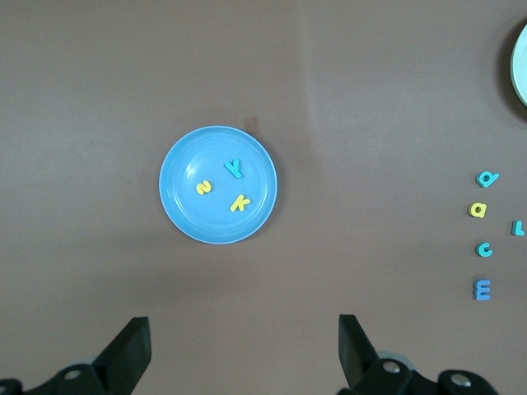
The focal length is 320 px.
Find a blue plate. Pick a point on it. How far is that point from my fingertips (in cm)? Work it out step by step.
Where the fingertips would meet: pixel (246, 321), depth ≈ 16.4 cm
Blue plate: pixel (220, 155), depth ≈ 54.7 cm
Forward = object depth - fingertip depth = 54.7 - 16.4 = 38.3 cm
Right of the fingertips ≈ -6.8 cm
Down from the fingertips ≈ -14.0 cm
Straight-line distance = sqrt(forward^2 + right^2 + down^2) = sqrt(38.3^2 + (-6.8)^2 + (-14.0)^2) = 41.3 cm
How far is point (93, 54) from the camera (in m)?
0.541
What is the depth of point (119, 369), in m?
0.119
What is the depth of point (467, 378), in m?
0.094
